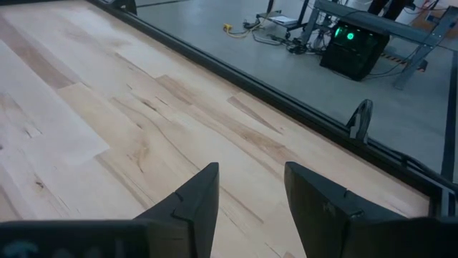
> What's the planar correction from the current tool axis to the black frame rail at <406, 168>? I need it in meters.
0.218 meters to the right and 0.096 meters down
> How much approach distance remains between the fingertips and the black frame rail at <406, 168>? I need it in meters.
0.166 meters
